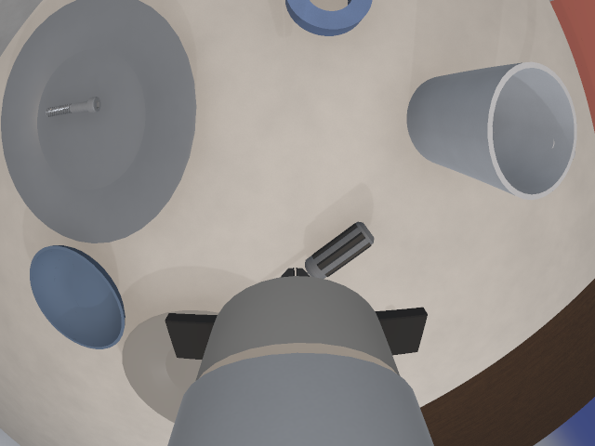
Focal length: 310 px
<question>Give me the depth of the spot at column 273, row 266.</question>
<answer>0.248 m</answer>
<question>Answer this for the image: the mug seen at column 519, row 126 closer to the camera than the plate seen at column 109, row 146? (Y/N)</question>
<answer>Y</answer>
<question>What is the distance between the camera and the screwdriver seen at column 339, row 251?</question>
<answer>0.223 m</answer>
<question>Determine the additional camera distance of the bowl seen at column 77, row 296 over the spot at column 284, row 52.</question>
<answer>0.056 m</answer>
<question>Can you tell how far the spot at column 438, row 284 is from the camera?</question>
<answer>0.263 m</answer>
